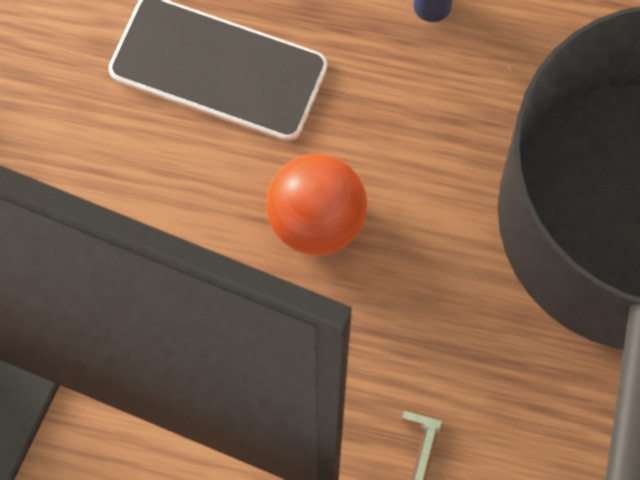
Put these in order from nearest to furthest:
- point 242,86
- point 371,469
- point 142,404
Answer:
point 142,404 → point 371,469 → point 242,86

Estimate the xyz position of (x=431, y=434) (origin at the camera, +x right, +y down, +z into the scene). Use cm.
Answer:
(7.2, 12.5, 94.2)

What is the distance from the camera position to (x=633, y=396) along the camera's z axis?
2.727ft

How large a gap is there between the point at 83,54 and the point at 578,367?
16.00 inches

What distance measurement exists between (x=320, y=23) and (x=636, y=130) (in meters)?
0.234

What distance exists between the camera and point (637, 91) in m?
1.021

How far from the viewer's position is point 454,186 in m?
1.004

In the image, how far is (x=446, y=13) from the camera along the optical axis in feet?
3.401

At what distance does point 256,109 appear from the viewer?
101.2cm

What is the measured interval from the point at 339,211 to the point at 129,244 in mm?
471

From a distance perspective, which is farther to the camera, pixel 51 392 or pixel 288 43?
pixel 288 43

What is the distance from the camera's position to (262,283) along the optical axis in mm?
463

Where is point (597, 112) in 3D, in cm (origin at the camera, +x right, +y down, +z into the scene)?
(19.3, -8.9, 101.6)

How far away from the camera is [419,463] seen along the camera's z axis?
0.936 metres

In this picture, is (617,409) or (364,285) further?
(364,285)

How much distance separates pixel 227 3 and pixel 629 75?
0.287 m

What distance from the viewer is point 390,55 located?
103.4 cm
